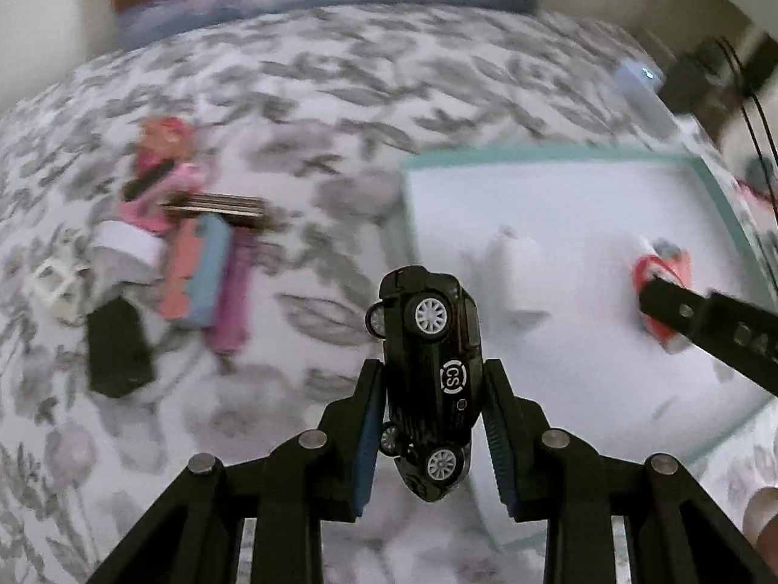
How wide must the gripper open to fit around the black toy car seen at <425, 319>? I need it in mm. 29 millimetres, roughly.
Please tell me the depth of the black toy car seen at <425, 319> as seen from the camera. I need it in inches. Estimated at 4.0 inches.
